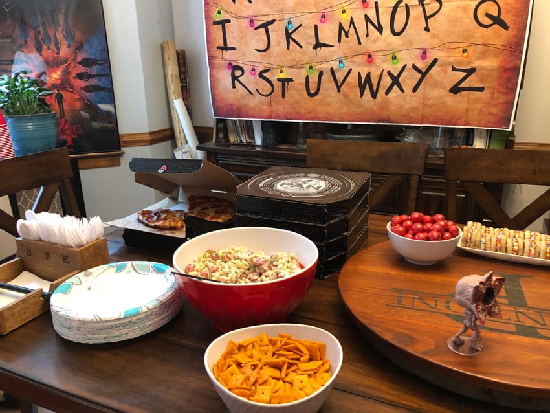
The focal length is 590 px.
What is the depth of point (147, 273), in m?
1.329
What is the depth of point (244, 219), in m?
1.429
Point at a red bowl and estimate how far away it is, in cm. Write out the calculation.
Position in the image: (248, 295)
Endpoints: (183, 286), (315, 269)
Size in pixels = √((315 - 183)² + (286 - 269)²) = 133 px
True size ≈ 26.2 cm
Distance from the camera = focal length · true size / size in pixels = 590 · 26.2 / 133 = 116.2 cm
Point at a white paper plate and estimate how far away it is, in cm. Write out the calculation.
Position in the image: (116, 302)
Endpoints: (52, 315), (178, 288)
Size in pixels = √((178 - 52)² + (315 - 288)²) = 129 px
True size ≈ 26.8 cm
Distance from the camera = focal length · true size / size in pixels = 590 · 26.8 / 129 = 122.6 cm
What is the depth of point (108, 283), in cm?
129.8
